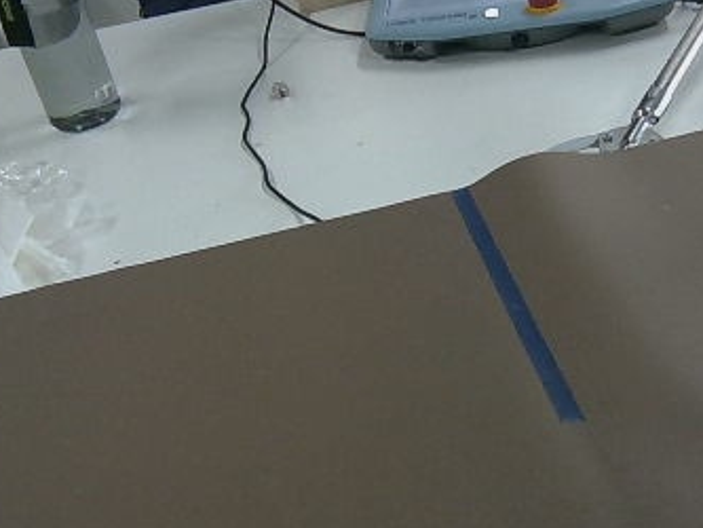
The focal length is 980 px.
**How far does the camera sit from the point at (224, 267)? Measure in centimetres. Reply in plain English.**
The z-distance from the camera to the point at (224, 267) is 54.2cm.

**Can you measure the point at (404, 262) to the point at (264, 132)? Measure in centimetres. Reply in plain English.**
The Euclidean distance from the point at (404, 262) to the point at (264, 132) measures 41.8cm.

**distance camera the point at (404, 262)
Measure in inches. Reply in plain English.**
The point at (404, 262) appears at a camera distance of 20.2in.

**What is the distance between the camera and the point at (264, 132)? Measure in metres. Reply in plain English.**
From the lens, the point at (264, 132) is about 0.900m away.

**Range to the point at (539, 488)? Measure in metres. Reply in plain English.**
Looking through the camera, the point at (539, 488) is about 0.376m away.

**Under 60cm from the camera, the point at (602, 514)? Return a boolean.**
true

